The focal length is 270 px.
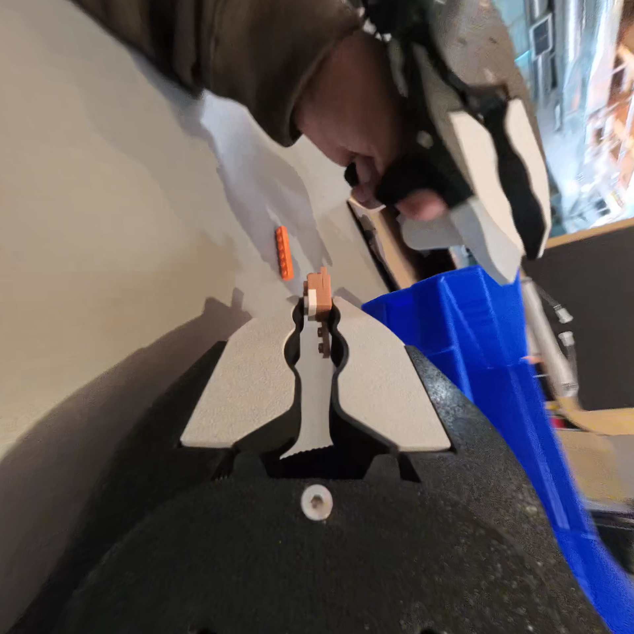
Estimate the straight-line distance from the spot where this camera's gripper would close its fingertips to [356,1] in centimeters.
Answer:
452.9

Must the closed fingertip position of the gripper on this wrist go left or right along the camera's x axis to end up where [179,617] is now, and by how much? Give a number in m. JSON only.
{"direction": "left", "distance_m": 0.019}

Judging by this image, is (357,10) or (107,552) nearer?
(107,552)

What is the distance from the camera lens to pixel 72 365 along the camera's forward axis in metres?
0.109

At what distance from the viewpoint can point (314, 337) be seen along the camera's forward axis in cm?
23.4

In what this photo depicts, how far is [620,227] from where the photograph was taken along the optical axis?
1.522 feet

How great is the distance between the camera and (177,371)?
13.9cm

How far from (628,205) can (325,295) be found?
20.873ft

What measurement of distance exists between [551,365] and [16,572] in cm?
61.4

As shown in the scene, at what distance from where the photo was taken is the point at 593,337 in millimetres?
440

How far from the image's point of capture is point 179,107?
191mm

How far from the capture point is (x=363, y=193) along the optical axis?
0.209 metres

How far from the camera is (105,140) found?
0.145m

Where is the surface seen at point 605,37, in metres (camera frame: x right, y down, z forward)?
(4.060, -3.930, 3.744)

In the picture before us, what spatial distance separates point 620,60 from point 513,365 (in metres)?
6.973

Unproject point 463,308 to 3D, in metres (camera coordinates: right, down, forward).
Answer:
(0.141, -0.008, 0.255)

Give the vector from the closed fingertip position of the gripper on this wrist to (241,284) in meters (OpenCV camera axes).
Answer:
(-0.053, -0.015, 0.045)

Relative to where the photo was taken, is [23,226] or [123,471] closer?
[123,471]

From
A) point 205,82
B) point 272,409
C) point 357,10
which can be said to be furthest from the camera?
point 205,82

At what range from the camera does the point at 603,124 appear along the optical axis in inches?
182.42

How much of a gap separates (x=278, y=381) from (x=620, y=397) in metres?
0.592

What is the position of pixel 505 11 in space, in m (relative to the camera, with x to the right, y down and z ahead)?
(3.430, -5.574, 4.851)

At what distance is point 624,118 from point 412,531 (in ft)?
23.848

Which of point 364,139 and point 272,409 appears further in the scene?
point 364,139

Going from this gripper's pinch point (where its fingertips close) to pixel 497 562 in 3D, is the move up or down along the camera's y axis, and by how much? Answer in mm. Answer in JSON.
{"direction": "down", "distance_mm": 49}

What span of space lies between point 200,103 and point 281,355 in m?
0.237

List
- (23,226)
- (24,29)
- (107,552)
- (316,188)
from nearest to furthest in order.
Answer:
(107,552) < (23,226) < (24,29) < (316,188)
